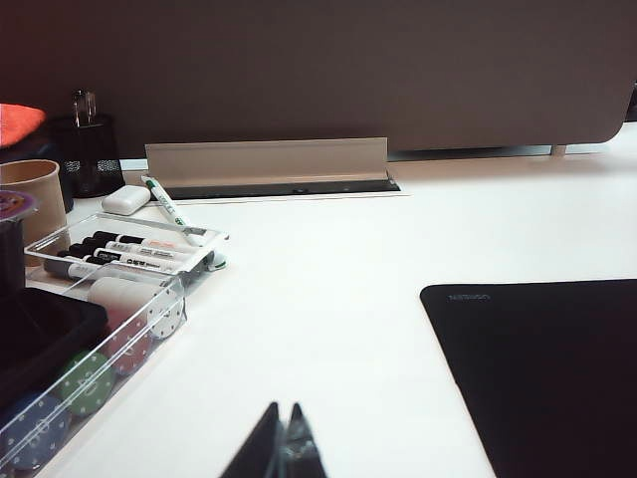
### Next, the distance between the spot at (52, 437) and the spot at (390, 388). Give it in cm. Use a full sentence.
The segment joining the spot at (52, 437) and the spot at (390, 388) has a length of 21.1 cm.

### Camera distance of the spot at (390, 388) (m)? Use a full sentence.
Measured from the camera, the spot at (390, 388) is 0.313 m away.

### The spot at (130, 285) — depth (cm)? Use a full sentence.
Measured from the camera, the spot at (130, 285) is 35.6 cm away.

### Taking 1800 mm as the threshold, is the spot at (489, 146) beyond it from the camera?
No.

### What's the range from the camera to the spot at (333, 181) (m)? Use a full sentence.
The spot at (333, 181) has a depth from the camera of 0.683 m.

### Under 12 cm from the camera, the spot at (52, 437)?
No.

